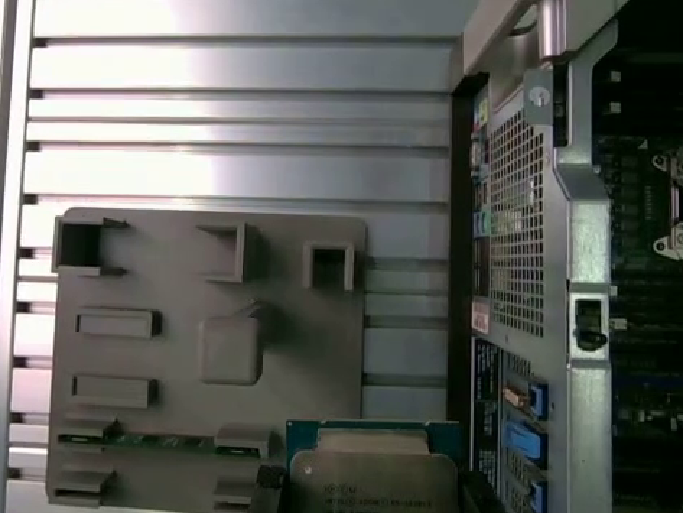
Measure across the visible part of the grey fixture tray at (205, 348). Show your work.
Actual span ≈ 21.5 cm
Opposite edges: (56, 358), (362, 368)
Span in the image = √((362 - 56)² + (368 - 358)²) = 306 px
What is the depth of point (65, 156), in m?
0.422
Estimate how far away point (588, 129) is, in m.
0.244
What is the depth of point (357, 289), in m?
0.392
